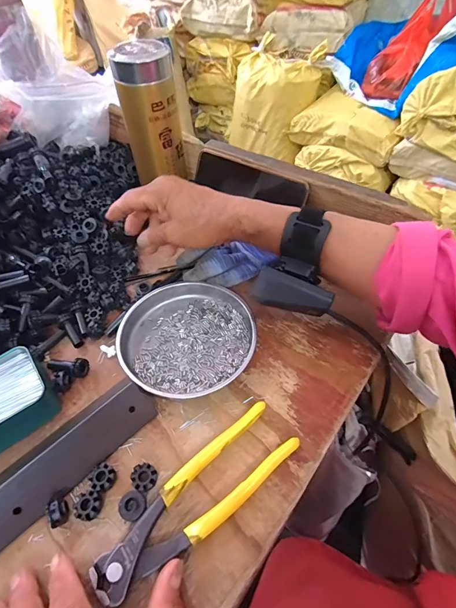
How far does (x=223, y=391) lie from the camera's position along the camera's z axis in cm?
31.3

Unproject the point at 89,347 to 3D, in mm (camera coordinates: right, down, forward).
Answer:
(-141, 44, 349)

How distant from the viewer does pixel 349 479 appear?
0.52 metres

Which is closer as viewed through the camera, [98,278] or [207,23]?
[98,278]

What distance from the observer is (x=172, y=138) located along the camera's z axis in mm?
402

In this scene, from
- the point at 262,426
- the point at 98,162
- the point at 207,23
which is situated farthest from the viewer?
the point at 207,23

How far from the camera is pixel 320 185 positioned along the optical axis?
388mm

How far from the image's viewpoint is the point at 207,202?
309mm

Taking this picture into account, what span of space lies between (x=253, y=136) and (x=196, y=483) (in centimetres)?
172.1

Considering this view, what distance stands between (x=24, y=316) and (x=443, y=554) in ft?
2.18

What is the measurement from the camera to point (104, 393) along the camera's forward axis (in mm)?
319

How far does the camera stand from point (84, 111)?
0.46m

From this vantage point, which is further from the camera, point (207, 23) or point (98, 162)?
point (207, 23)

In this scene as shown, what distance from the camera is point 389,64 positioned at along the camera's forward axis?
1.27 m

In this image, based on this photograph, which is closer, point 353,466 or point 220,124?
point 353,466

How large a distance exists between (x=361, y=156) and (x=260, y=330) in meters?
1.33

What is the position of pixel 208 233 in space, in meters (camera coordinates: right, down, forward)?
(-0.018, -0.064, 0.314)

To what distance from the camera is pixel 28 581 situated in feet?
0.73

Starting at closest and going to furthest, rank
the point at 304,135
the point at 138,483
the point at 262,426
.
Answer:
1. the point at 138,483
2. the point at 262,426
3. the point at 304,135

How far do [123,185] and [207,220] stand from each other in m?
0.22

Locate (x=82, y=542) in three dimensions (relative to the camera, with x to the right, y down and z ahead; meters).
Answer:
(-0.104, 0.170, 0.246)

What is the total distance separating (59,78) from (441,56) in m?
1.26

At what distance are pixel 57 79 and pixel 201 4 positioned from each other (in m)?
1.64
